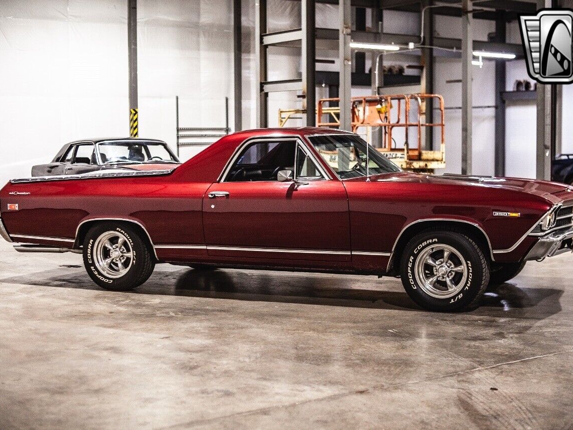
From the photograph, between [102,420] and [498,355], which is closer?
[102,420]

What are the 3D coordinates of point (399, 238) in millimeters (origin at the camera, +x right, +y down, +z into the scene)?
(989, 207, 6935)

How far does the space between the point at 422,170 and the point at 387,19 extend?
12.6 m

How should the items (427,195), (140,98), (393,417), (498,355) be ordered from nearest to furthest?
(393,417), (498,355), (427,195), (140,98)

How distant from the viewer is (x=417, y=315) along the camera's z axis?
22.5ft

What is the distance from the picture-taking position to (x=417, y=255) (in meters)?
6.88

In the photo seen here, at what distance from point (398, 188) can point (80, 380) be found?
3243 mm

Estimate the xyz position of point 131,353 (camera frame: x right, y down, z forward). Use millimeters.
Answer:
(-1105, 983, 5644)

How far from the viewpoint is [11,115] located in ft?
68.7

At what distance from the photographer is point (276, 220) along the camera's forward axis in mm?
7270

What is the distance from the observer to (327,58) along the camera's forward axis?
2820cm

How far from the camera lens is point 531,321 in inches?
259

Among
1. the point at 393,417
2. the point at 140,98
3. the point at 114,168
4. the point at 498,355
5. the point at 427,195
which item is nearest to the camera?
the point at 393,417

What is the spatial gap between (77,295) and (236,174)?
80.6 inches

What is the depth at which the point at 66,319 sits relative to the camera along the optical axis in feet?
22.4

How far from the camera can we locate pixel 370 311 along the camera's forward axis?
23.1 ft

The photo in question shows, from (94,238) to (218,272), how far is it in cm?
180

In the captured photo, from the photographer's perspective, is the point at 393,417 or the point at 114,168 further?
the point at 114,168

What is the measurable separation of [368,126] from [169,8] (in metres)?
8.10

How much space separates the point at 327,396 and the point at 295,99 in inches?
844

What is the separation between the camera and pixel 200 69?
78.1 feet

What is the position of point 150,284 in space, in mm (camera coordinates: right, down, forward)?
(-1477, 755, 8606)

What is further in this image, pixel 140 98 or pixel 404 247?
pixel 140 98
